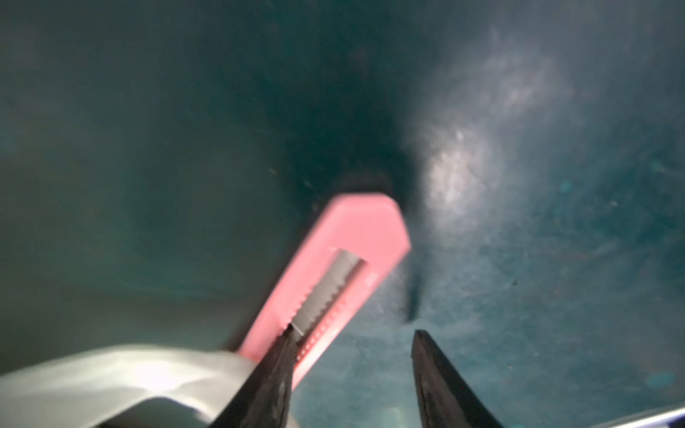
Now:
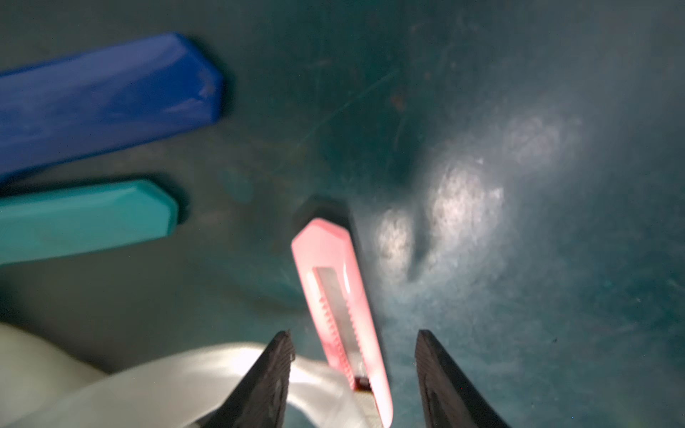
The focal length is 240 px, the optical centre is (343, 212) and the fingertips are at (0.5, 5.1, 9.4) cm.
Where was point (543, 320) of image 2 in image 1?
[492, 257]
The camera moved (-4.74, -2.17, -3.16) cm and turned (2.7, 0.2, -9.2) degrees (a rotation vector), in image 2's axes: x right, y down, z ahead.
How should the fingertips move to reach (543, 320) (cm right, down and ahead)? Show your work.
In image 1: (492, 257)
Lens distortion: small
Corrected for the turn = (492, 257) rotated by (-2.7, -0.2, 9.2) degrees = (483, 292)
Disparity in x = 483 - 543 = -60 px
Pixels from centre = 483 - 343 = 140 px
Depth = (focal length · move right - pixels from centre · move ahead) / disparity = (240 · (-4.74) - 140 · (-3.16)) / (-60) = (-1137.6 - (-442.4)) / (-60) = -695.2 / (-60) = 11.6 cm
Right of the camera ≈ 9.7 cm
Down from the camera ≈ 4.9 cm
From the fingertips = (right, down, depth) - fingertips = (9.7, 4.9, 11.6) - (0.5, 5.1, 9.4) = (9.2, -0.2, 2.2) cm
If I closed now, would that point be between the fingertips? no
